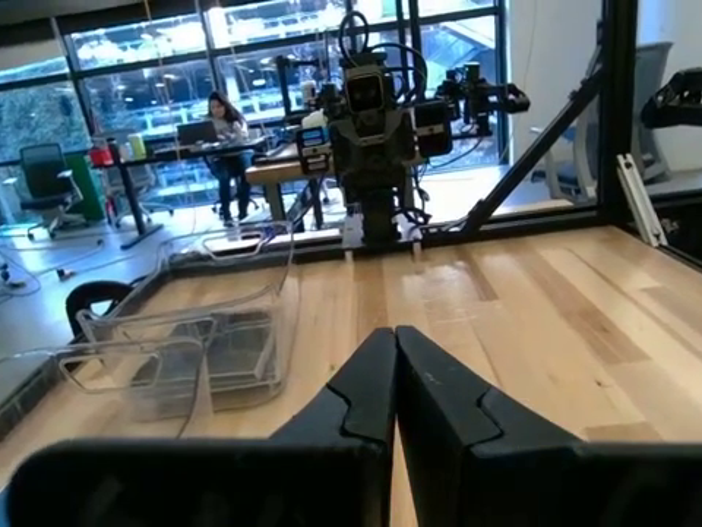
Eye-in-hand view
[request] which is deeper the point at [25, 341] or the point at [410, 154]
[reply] The point at [25, 341].
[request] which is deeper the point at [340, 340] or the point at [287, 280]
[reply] The point at [287, 280].
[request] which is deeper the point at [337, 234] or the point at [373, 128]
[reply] The point at [337, 234].
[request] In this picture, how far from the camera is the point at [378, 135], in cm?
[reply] Around 57.1 cm.
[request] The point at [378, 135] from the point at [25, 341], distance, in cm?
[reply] Around 276.6 cm.
